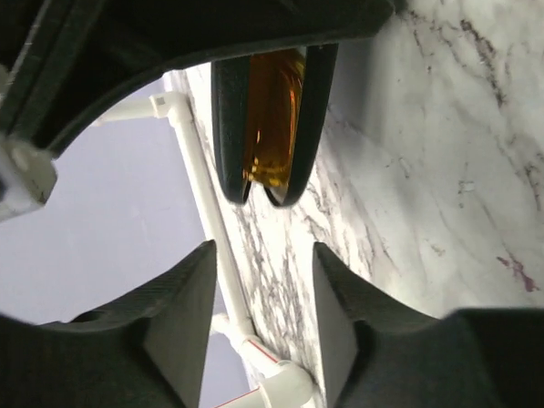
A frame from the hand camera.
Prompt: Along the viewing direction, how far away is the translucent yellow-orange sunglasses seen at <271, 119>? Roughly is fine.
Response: The camera is separated from the translucent yellow-orange sunglasses seen at <271, 119> by 15 centimeters.

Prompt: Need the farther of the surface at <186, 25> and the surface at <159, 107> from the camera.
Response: Of the surface at <186, 25> and the surface at <159, 107>, the more distant from the viewpoint is the surface at <159, 107>.

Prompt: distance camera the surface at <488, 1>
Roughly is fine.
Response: The surface at <488, 1> appears at a camera distance of 10 centimeters.

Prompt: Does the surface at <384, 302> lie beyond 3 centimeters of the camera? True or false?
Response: True

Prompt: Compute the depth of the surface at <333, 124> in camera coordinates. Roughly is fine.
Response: Seen from the camera, the surface at <333, 124> lies at a depth of 19 centimeters.

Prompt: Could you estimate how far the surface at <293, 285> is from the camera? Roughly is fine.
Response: The depth at the surface at <293, 285> is 32 centimeters.

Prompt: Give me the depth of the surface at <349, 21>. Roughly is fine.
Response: Looking through the camera, the surface at <349, 21> is about 12 centimeters away.

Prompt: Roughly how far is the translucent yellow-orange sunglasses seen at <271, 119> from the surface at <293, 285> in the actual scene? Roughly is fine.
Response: The distance separating the translucent yellow-orange sunglasses seen at <271, 119> and the surface at <293, 285> is roughly 20 centimeters.

